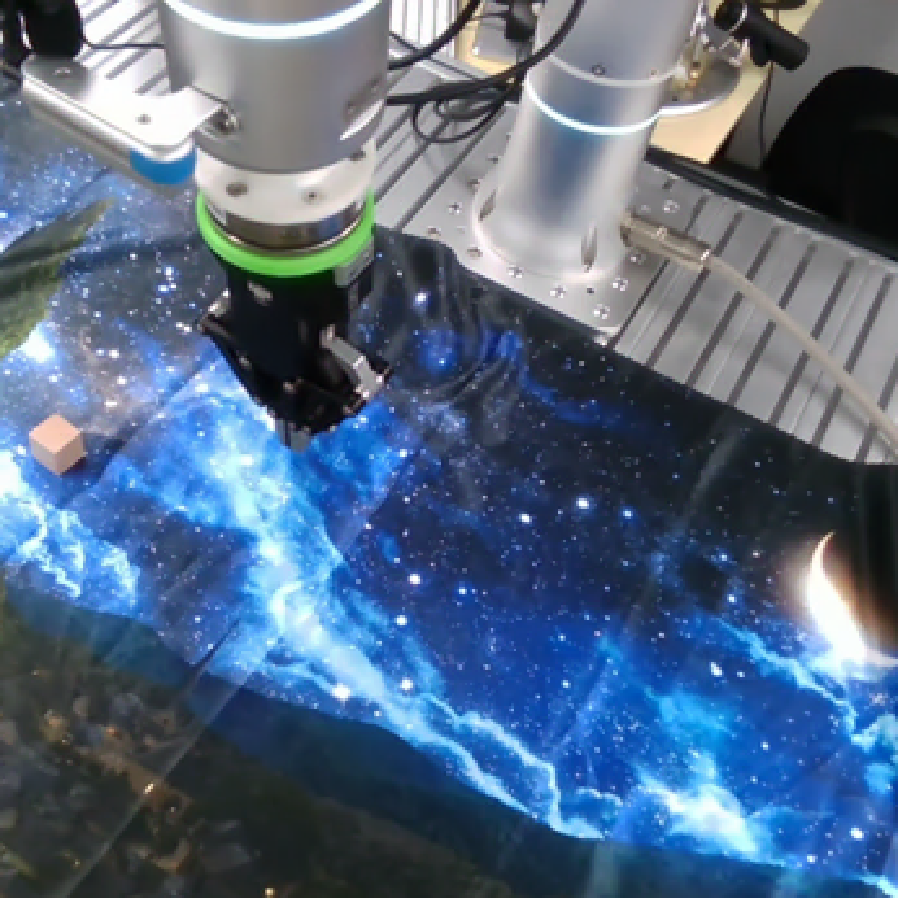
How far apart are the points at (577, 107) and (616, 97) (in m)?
0.03
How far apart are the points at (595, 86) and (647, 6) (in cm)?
8.0
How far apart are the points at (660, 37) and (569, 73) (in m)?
0.08
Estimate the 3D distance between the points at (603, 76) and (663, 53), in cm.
5.1
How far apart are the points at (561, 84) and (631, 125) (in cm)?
7.2
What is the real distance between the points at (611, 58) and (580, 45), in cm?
2.8
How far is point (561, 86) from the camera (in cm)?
100.1
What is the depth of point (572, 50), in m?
0.97
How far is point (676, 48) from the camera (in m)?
0.97
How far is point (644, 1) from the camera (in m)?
0.92
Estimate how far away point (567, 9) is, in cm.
96.0
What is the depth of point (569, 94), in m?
1.00
